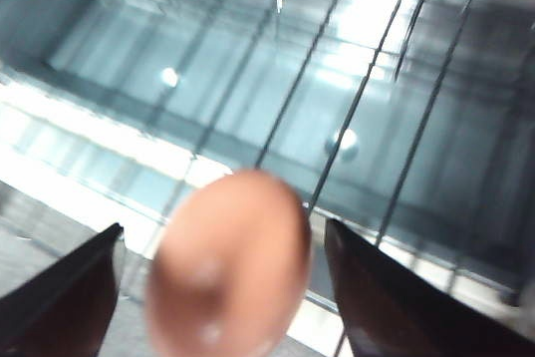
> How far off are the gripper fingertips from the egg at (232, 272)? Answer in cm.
About 2 cm.
